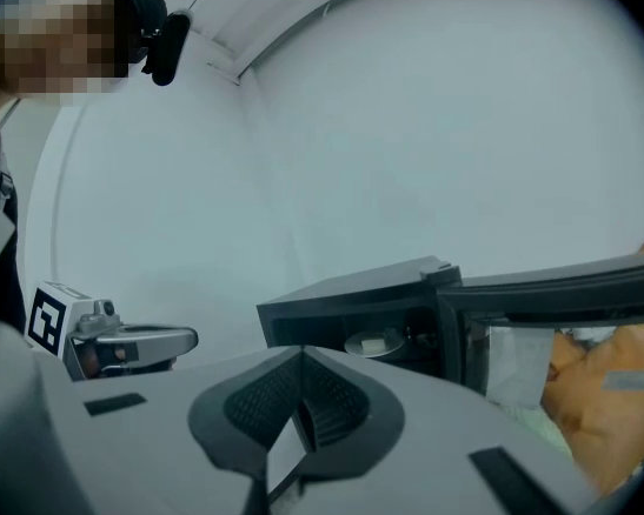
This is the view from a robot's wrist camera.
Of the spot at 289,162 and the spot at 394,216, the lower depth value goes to the spot at 394,216.
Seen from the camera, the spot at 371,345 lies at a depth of thirty-nine centimetres.
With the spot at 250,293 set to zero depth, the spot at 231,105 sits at seventeen centimetres.
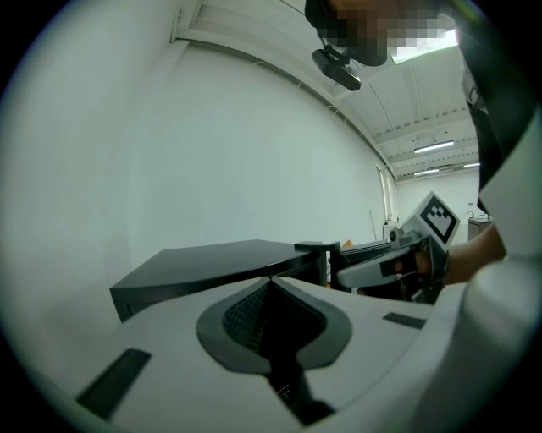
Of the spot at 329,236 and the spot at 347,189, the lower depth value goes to the spot at 329,236.
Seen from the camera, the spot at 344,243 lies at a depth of one hundred thirty-one centimetres.
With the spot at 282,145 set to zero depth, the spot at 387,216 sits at one hundred seventy-eight centimetres.
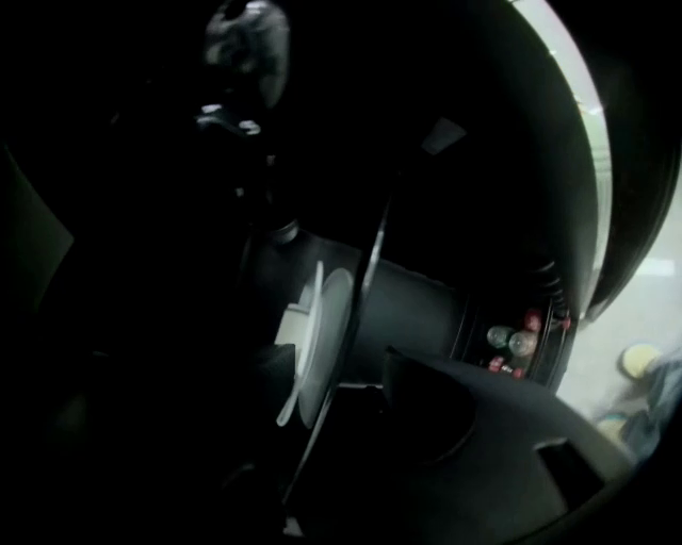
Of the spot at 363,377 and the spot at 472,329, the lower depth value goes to the spot at 363,377.
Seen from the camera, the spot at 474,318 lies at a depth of thirty-seven centimetres.
